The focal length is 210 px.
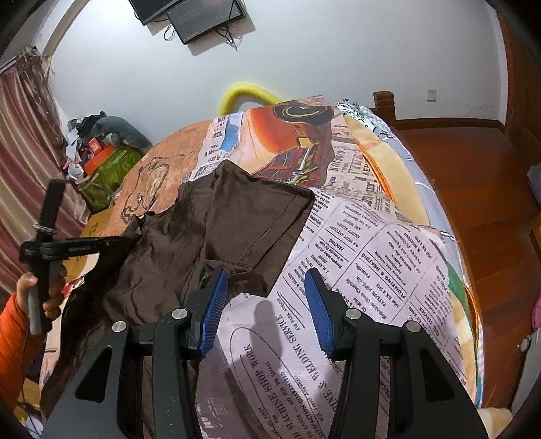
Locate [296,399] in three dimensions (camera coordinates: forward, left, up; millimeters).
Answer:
(90, -20, -102)

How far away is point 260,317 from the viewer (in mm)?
139

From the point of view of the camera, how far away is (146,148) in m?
1.451

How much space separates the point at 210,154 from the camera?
45.8cm

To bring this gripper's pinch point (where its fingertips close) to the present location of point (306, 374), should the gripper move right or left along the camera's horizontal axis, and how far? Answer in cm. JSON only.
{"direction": "right", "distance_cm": 2.5}

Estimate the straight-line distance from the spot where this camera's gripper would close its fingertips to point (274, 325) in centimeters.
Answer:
3.2

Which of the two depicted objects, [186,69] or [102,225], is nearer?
[102,225]

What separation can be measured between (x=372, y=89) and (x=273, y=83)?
0.609 m

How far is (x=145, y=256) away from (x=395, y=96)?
147.4 cm

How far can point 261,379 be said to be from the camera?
0.106 meters

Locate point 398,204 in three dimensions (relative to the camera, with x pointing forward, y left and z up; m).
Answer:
(0.228, -0.175, 0.027)

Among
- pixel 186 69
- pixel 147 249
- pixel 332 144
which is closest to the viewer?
pixel 147 249

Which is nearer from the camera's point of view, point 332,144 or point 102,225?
point 332,144

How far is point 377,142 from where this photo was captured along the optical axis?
0.318 metres

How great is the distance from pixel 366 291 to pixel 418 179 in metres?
0.238

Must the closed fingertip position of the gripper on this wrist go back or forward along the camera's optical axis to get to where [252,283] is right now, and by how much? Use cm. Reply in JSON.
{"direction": "forward", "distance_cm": 3.0}

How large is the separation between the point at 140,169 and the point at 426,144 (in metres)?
1.573

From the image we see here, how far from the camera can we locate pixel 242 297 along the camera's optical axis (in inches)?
6.26

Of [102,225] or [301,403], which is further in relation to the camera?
[102,225]

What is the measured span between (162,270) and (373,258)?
198mm

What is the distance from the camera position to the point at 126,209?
544 millimetres

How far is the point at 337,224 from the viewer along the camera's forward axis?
159 millimetres

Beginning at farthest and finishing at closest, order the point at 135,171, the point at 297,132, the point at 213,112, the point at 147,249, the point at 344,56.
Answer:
the point at 213,112
the point at 344,56
the point at 135,171
the point at 297,132
the point at 147,249

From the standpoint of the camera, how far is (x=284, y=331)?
4.93 inches

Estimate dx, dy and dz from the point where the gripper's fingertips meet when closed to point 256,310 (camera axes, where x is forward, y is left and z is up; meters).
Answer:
(0.016, 0.006, -0.026)

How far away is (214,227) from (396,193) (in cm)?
23.5

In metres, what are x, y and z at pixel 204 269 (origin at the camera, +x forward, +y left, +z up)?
(0.173, 0.051, -0.038)
